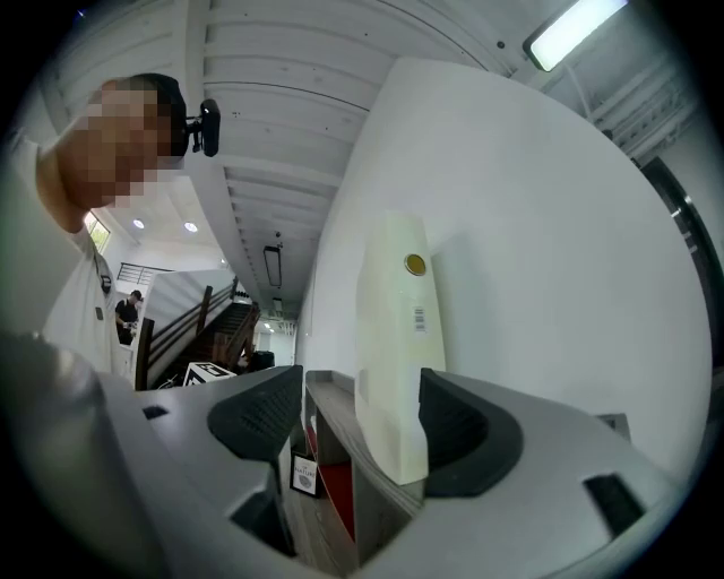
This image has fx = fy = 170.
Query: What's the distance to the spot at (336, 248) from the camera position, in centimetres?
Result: 113.1 cm.
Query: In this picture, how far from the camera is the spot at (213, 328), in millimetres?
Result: 4002 mm.
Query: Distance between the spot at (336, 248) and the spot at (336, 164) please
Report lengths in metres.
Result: 0.838 m.
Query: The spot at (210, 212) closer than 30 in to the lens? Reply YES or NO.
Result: NO.
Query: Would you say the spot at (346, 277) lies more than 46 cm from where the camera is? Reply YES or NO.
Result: YES.
